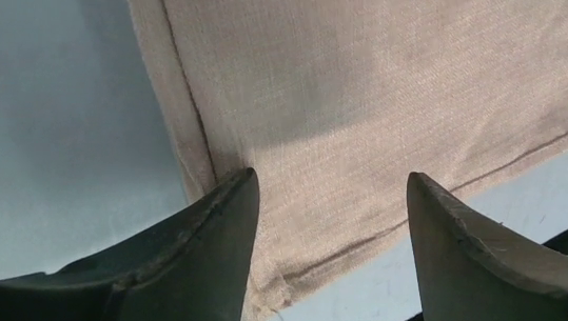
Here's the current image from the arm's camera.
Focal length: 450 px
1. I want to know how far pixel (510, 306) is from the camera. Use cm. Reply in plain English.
Looking through the camera, pixel (510, 306) is about 6 centimeters away.
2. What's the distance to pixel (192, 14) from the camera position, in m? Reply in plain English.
Pixel (192, 14) lies at roughly 0.12 meters from the camera.
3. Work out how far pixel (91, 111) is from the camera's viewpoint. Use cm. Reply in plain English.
Pixel (91, 111) is at a depth of 12 centimeters.
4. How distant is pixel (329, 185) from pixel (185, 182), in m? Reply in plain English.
Taking depth into account, pixel (185, 182) and pixel (329, 185) are 0.06 meters apart.
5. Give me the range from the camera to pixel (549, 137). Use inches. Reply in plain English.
The camera is separated from pixel (549, 137) by 9 inches.
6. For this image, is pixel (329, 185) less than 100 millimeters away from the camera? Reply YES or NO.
NO
